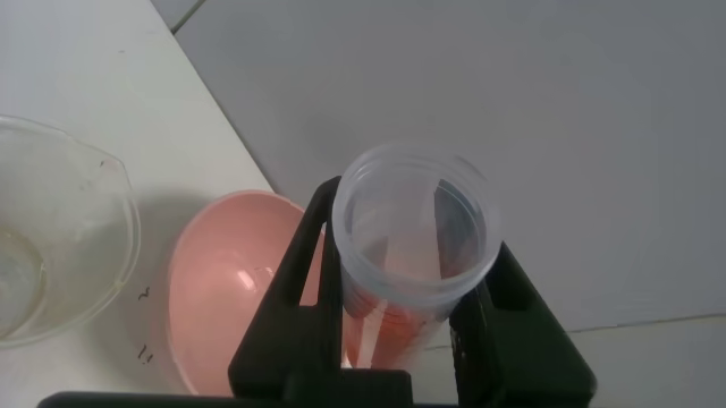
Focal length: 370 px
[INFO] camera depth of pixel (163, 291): 19 centimeters.
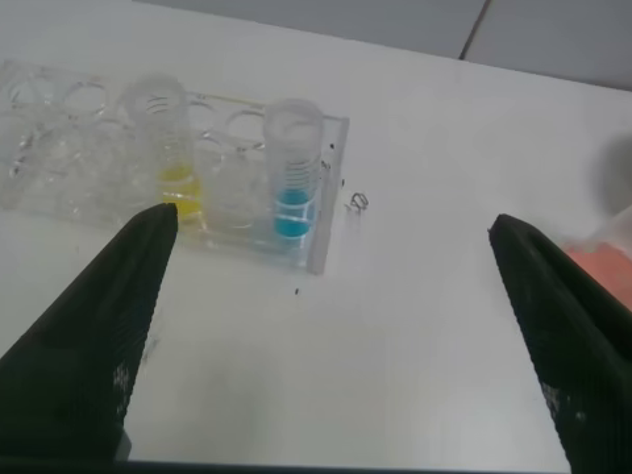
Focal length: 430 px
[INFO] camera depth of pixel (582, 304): 9 centimeters.
